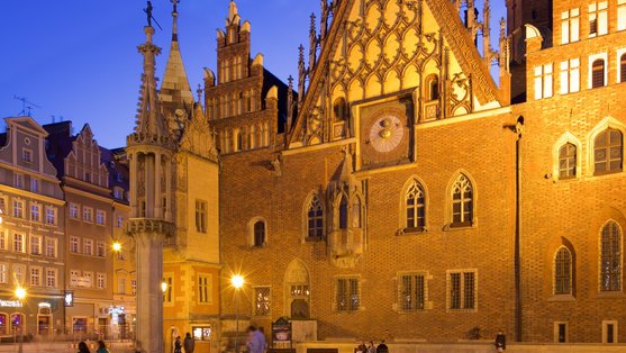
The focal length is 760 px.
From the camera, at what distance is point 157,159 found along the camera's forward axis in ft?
62.0

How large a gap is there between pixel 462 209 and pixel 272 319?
38.8 feet

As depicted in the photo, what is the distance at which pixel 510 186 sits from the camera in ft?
110

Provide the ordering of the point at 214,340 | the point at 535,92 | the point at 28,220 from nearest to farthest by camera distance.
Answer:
the point at 535,92, the point at 214,340, the point at 28,220

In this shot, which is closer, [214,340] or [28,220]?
[214,340]

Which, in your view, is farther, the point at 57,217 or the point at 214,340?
the point at 57,217

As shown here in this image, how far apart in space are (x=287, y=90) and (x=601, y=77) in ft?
66.8

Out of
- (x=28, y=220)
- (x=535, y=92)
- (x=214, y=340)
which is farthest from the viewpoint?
(x=28, y=220)

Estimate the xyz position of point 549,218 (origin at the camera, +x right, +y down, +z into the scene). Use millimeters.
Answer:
(10010, 1766, 32672)

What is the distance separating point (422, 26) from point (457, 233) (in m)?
10.3

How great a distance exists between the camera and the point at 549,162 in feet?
108

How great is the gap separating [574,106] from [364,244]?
38.7ft

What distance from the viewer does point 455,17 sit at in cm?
3642

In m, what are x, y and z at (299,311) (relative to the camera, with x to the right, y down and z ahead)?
(-0.69, 6.91, 39.69)

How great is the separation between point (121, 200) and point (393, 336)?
3552cm

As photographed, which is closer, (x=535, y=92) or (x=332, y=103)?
(x=535, y=92)

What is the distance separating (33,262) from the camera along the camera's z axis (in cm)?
5397

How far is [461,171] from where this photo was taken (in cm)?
3511

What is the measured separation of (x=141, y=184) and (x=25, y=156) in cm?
3845

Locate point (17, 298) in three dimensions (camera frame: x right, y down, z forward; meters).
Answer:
(-20.01, 8.22, 52.20)

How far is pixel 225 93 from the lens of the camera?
43029mm

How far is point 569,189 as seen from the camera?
32.4 meters

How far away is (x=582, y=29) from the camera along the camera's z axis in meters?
32.8
